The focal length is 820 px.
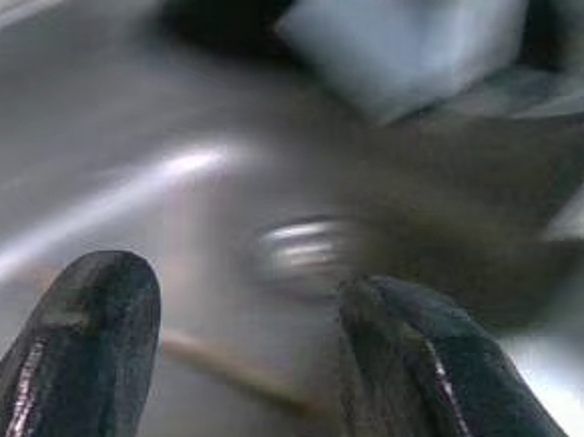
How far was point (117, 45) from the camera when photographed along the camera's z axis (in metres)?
0.56

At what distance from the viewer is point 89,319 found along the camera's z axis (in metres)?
0.08

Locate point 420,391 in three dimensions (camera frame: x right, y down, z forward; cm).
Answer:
(1.1, 1.6, 7.5)

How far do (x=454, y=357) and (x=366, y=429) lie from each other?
1.7 cm

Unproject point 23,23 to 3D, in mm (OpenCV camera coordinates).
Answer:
(-168, -123, 492)

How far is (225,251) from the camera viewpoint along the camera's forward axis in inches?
23.11

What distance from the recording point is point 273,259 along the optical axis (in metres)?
0.58

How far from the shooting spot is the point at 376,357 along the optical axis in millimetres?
86

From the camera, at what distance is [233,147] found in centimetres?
65.1

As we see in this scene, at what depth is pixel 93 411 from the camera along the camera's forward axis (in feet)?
0.22

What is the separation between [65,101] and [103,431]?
1.648 ft

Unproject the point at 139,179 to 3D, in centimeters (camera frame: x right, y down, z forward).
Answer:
(-11.7, -2.9, 61.5)

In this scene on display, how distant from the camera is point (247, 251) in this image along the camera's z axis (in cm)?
58.8

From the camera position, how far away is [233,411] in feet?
1.57
